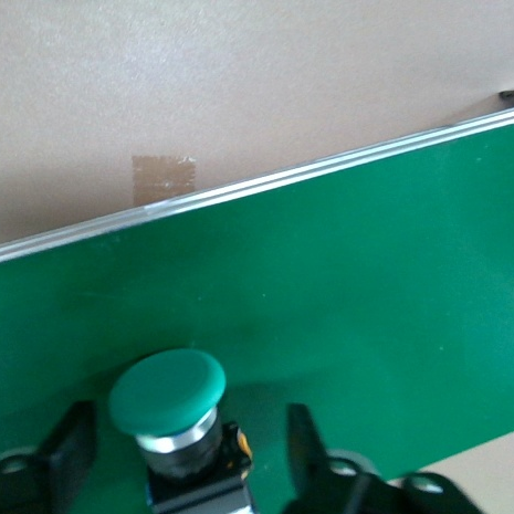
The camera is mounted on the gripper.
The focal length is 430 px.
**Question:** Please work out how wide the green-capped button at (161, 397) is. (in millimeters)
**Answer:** 38 millimeters

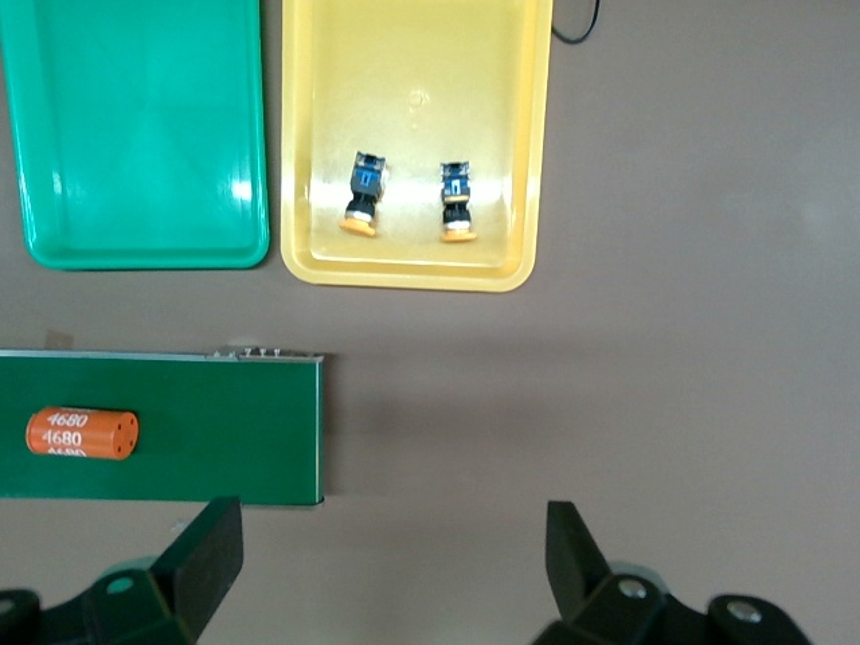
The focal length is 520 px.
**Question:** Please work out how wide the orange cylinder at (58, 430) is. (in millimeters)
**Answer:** 45 millimeters

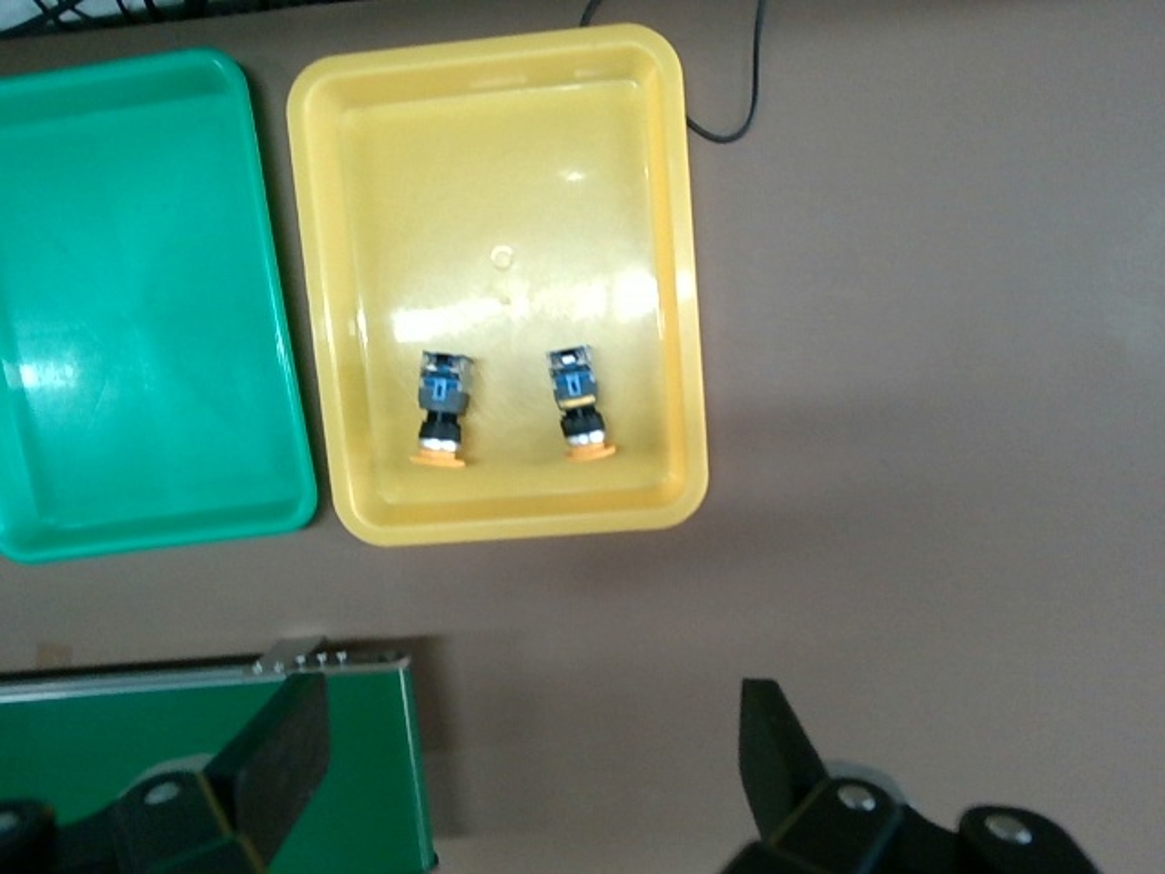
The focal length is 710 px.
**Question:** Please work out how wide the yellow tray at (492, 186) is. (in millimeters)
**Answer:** 263 millimeters

